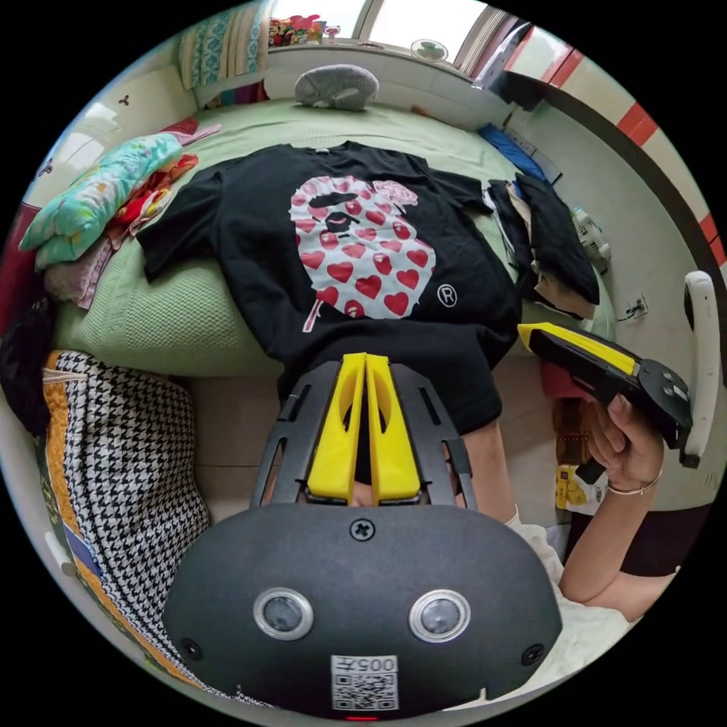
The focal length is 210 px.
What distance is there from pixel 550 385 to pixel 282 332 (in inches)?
52.87

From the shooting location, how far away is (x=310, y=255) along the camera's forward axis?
320 millimetres

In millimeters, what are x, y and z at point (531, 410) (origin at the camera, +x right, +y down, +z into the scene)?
(907, 227, 949)

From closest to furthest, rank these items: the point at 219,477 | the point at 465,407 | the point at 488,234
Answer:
the point at 465,407
the point at 488,234
the point at 219,477

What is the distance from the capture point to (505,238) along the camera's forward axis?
16.38 inches

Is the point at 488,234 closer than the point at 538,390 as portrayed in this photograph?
Yes

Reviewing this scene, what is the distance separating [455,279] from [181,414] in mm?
842

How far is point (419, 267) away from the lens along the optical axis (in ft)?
1.158

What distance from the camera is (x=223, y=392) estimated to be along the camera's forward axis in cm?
68.4

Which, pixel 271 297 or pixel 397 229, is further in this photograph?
pixel 397 229

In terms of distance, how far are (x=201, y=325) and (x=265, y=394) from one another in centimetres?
47.5

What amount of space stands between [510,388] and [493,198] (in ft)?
2.837

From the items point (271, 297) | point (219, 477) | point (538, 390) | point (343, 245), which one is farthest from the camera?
point (538, 390)

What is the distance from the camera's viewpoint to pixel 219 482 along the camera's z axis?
611 millimetres

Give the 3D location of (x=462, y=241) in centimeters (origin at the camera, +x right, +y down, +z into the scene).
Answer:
(21.3, -28.1, 39.3)

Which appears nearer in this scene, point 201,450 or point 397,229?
point 397,229

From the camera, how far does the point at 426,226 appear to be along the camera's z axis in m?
0.390

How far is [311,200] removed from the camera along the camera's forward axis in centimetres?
33.5

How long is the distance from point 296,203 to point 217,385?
0.673m

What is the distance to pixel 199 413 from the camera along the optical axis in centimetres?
64.6

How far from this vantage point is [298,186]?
0.328 meters

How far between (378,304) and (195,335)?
1.018ft

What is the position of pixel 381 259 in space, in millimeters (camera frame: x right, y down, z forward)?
(26, -188, 339)
